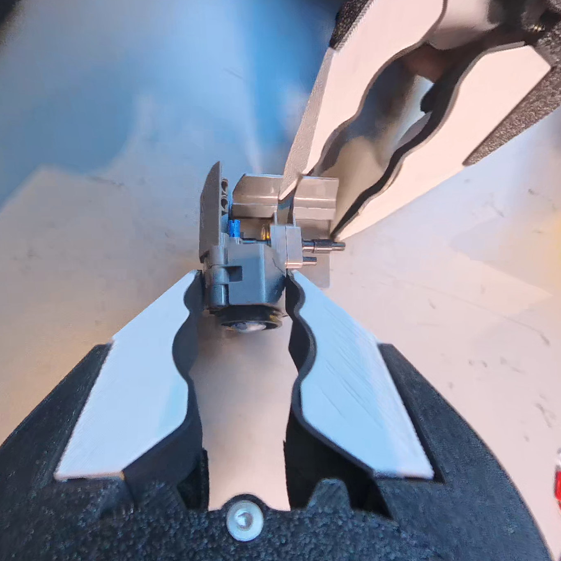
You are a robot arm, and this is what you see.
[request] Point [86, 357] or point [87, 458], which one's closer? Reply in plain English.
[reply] Point [87, 458], it seems.
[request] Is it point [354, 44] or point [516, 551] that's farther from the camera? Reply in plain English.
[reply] That would be point [354, 44].
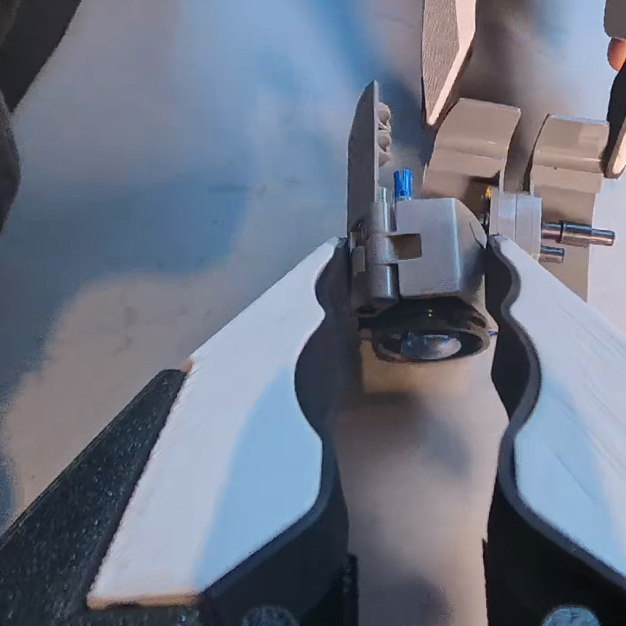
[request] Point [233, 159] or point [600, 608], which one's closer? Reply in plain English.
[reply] Point [600, 608], it seems.
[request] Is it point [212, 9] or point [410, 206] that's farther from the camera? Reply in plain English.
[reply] That would be point [212, 9].
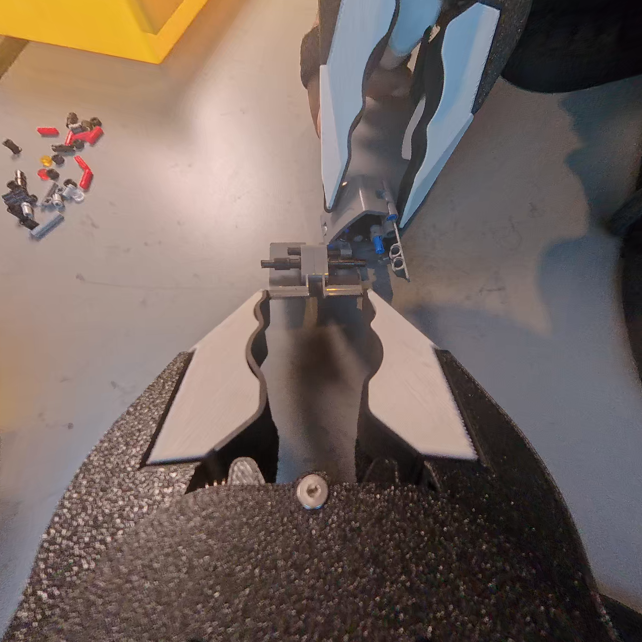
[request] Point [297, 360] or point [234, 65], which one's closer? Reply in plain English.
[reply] Point [297, 360], it seems.
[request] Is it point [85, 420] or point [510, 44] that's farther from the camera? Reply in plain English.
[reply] That would be point [85, 420].
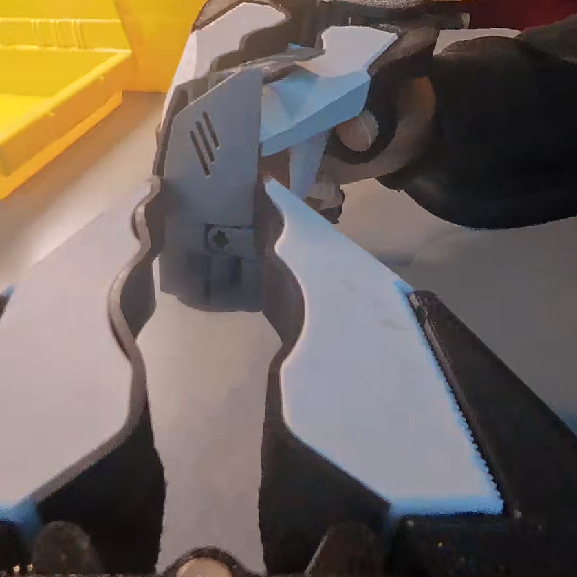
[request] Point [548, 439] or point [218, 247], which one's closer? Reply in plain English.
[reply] Point [548, 439], it seems.
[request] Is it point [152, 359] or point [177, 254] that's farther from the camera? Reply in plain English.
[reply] That would be point [152, 359].
